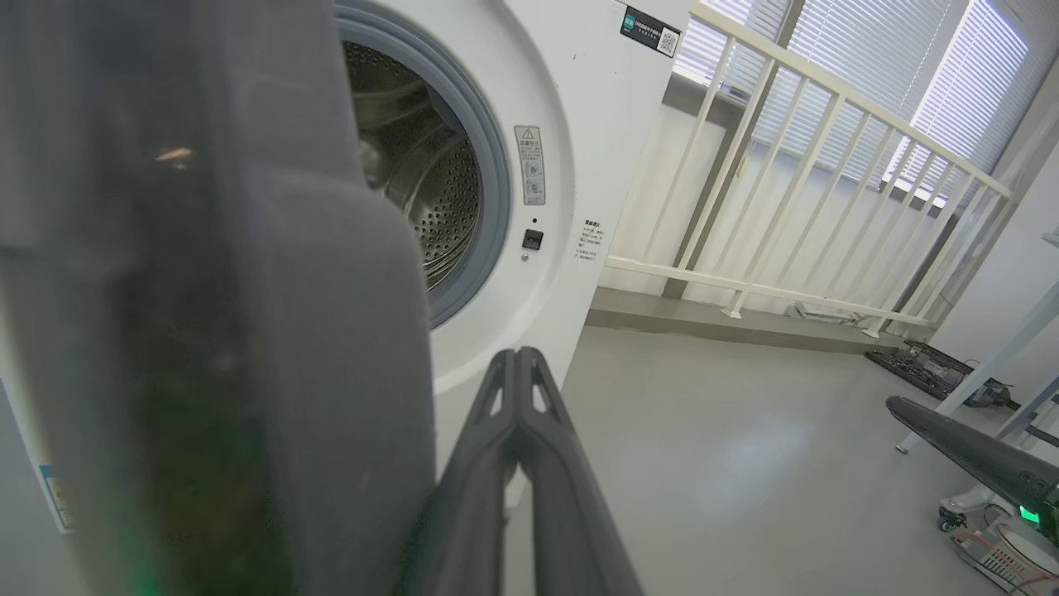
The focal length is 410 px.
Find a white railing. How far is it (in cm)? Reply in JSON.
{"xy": [898, 251], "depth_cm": 144.4}
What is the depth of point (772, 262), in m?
1.37
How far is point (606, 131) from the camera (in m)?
0.38
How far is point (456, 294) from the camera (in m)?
0.42
